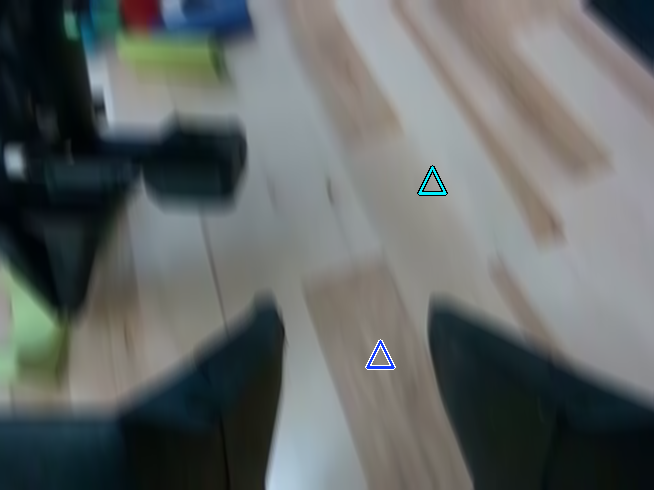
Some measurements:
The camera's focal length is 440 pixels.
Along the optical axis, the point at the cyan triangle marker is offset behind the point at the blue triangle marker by 3.7cm.
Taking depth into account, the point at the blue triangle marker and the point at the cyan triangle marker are 10.0cm apart.
